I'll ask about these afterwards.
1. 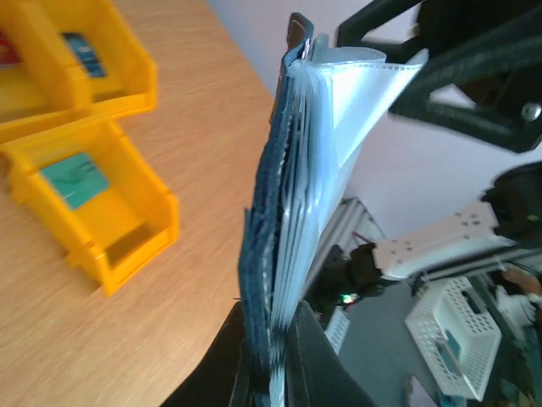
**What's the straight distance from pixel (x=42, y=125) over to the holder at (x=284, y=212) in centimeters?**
41.1 cm

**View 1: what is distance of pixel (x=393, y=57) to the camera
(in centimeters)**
18.2 cm

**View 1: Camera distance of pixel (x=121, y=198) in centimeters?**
44.7 cm

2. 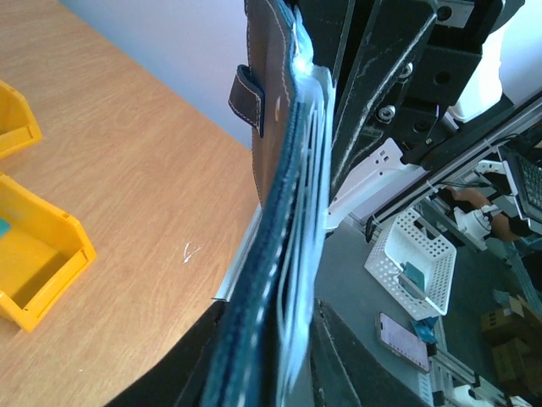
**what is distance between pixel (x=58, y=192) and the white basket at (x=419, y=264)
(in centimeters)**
91.5 cm

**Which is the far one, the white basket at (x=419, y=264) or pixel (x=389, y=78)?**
the white basket at (x=419, y=264)

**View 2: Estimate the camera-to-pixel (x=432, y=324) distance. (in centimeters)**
84.4 cm

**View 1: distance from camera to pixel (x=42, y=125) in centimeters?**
37.7 cm

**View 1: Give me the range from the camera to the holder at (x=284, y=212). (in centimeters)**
7.3 cm

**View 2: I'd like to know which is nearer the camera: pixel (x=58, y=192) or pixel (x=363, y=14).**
pixel (x=363, y=14)

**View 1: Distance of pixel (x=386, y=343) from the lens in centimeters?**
72.1 cm

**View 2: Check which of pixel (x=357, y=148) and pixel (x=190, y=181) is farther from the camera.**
pixel (x=190, y=181)

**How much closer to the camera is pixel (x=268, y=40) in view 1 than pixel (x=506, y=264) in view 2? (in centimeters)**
294.9 cm

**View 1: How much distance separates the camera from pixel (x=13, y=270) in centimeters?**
34.0 cm

